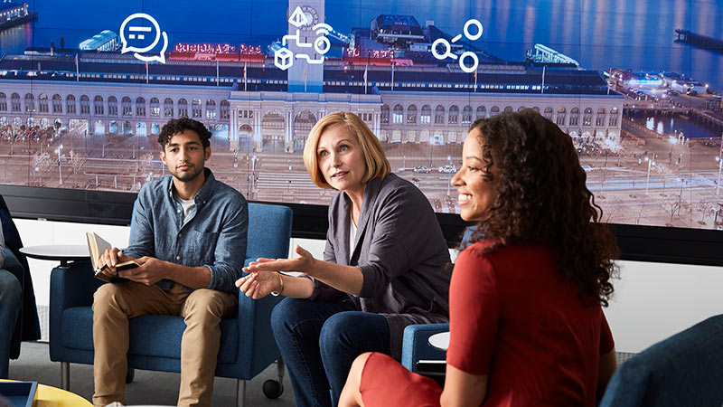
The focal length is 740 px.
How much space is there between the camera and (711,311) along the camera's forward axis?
3955 millimetres

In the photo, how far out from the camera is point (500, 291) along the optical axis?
144 centimetres

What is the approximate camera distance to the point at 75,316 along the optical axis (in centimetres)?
304

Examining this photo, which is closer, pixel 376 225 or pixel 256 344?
pixel 376 225

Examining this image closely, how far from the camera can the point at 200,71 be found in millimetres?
4324

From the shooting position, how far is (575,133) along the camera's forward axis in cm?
411

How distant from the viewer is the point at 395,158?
4.23 m

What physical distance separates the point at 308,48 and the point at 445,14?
0.79 metres

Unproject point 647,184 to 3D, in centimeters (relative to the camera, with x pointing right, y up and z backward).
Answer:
(155, 10, -404)

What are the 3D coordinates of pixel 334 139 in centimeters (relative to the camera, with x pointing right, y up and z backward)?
(-9, 22, -257)

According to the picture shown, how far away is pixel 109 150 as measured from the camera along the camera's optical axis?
4418 millimetres

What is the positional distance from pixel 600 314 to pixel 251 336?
164cm

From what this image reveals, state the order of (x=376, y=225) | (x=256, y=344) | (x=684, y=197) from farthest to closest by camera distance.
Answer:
1. (x=684, y=197)
2. (x=256, y=344)
3. (x=376, y=225)

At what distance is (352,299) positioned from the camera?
8.75 feet

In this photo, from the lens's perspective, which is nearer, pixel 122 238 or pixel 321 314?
pixel 321 314

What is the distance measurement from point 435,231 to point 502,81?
1859 mm

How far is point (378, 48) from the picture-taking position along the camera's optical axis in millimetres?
4191

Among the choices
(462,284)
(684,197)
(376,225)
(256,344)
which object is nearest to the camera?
(462,284)

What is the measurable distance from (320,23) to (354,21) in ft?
0.65

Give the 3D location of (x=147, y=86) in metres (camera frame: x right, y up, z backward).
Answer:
(-1.26, 0.69, -4.38)

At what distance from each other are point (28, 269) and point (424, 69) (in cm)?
229

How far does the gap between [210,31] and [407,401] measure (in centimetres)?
313

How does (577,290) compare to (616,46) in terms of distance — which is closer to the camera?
(577,290)
